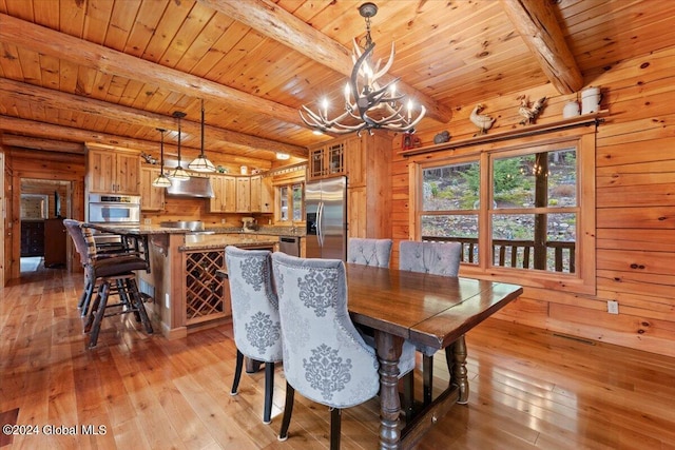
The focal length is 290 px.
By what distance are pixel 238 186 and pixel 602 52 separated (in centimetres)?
640

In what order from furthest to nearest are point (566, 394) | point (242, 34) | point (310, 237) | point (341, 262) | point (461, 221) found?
point (310, 237)
point (461, 221)
point (242, 34)
point (566, 394)
point (341, 262)

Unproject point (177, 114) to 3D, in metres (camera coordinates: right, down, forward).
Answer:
(-2.08, -1.44, 3.84)

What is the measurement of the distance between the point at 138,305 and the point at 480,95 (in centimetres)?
432

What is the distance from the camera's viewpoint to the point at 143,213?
602 cm

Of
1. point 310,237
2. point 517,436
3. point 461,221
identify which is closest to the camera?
point 517,436

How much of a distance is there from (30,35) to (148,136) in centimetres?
317

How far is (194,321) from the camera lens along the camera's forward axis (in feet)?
9.75

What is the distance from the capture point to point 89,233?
8.75 feet

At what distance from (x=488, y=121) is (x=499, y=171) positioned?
605mm

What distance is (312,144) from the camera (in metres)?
4.94

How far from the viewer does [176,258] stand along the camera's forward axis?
9.28 ft

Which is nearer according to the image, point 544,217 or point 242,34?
point 242,34

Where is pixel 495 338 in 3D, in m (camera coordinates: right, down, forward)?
(1.54, 1.11, 2.88)

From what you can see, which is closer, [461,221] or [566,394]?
[566,394]

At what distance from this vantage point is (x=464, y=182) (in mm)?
3883

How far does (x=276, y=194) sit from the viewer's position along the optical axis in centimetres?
674

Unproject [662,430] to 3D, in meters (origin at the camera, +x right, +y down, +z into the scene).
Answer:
(1.79, 1.13, 1.62)

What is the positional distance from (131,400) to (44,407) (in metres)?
0.48

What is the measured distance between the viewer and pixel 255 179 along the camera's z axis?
6.95 metres

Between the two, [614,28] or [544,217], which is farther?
[544,217]

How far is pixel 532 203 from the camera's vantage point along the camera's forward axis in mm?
3377

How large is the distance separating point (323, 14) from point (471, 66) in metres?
1.54
